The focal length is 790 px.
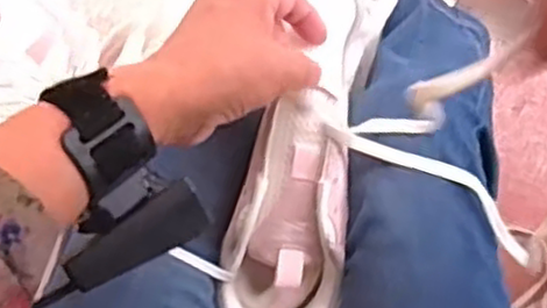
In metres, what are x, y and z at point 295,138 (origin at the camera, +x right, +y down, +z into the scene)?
(0.013, -0.009, 0.458)

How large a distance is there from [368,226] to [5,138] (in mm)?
227

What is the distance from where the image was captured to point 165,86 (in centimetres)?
35.0

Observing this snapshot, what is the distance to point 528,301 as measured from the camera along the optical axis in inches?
34.40

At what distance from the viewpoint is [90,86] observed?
0.34m

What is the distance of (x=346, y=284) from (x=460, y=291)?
0.07m

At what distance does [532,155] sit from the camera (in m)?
0.91

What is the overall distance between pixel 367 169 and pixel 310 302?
0.09 meters

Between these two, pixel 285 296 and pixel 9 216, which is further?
pixel 285 296

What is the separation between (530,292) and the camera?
0.88 m

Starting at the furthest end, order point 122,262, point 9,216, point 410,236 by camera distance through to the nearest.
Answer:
point 410,236, point 122,262, point 9,216

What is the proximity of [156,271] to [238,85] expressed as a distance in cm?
14.2

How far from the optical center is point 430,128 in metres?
0.47

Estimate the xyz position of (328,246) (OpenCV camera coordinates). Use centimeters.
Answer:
(3.3, 5.5, 46.2)

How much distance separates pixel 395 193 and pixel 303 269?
0.233ft

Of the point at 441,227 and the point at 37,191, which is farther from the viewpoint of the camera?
the point at 441,227

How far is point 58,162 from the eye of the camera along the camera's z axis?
1.055 feet

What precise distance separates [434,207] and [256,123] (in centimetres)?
11.6

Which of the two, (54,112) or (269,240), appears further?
(269,240)

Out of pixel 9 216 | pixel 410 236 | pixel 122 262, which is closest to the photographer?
pixel 9 216

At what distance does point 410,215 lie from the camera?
1.505 ft

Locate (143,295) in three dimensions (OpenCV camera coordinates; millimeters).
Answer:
(-75, 82, 458)

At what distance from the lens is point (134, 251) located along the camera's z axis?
1.191ft
